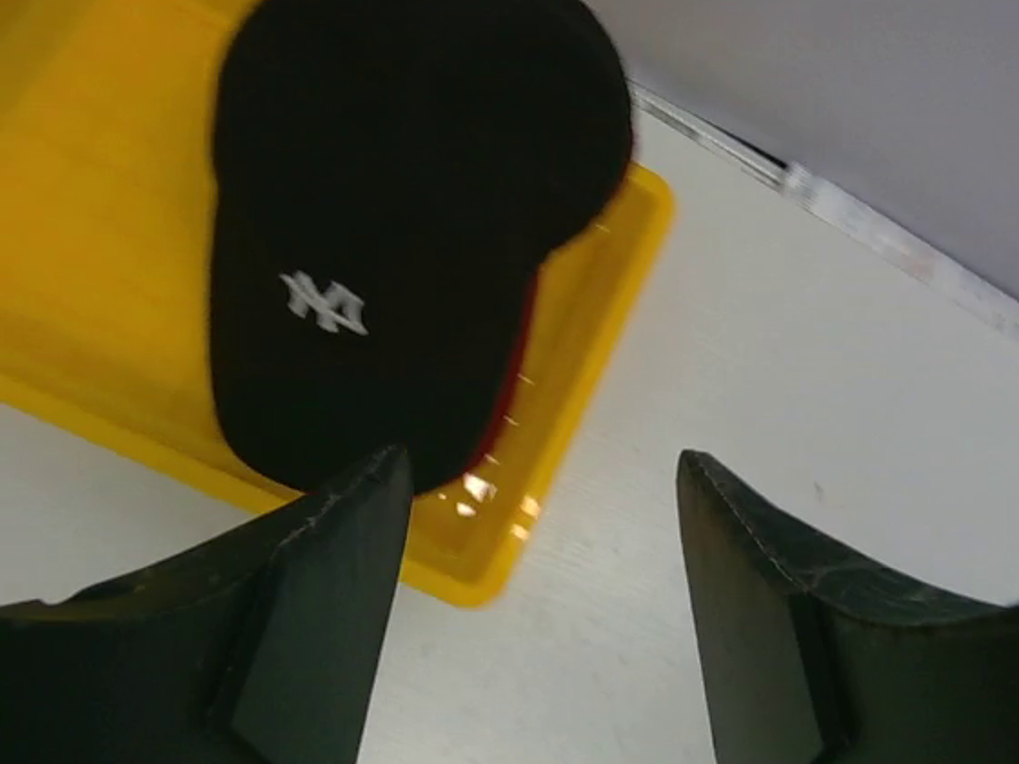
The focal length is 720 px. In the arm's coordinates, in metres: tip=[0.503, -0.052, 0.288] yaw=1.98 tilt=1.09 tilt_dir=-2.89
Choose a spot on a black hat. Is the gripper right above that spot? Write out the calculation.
Black hat: at (422, 117)
Going straight down, the gripper lands at: (429, 495)
Error right in the image ≈ -0.021 m
Error up in the image ≈ 0.140 m
Image right, in the arm's axes = (cos(yaw), sin(yaw)) = (cos(1.98), sin(1.98)) = (-0.398, 0.917)
Image up, in the arm's axes = (-sin(yaw), cos(yaw)) = (-0.917, -0.398)
Move = error right * image right + error up * image up = -0.021 * (-0.398, 0.917) + 0.140 * (-0.917, -0.398) = (-0.120, -0.075) m
Goal = tip + move = (0.503, -0.052) + (-0.120, -0.075) = (0.383, -0.127) m
Length of the move = sqrt((-0.120)^2 + (-0.075)^2) = 0.142 m
Lined up (within 0.02 m)? 0.142 >= 0.02, so no
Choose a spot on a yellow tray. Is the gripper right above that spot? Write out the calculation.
Yellow tray: at (115, 29)
Going straight down, the gripper lands at: (429, 495)
Error right in the image ≈ -0.178 m
Error up in the image ≈ 0.251 m
Image right, in the arm's axes = (cos(yaw), sin(yaw)) = (cos(1.98), sin(1.98)) = (-0.398, 0.917)
Image up, in the arm's axes = (-sin(yaw), cos(yaw)) = (-0.917, -0.398)
Move = error right * image right + error up * image up = -0.178 * (-0.398, 0.917) + 0.251 * (-0.917, -0.398) = (-0.159, -0.263) m
Goal = tip + move = (0.503, -0.052) + (-0.159, -0.263) = (0.344, -0.315) m
Length of the move = sqrt((-0.159)^2 + (-0.263)^2) = 0.307 m
Lined up (within 0.02 m)? 0.307 >= 0.02, so no
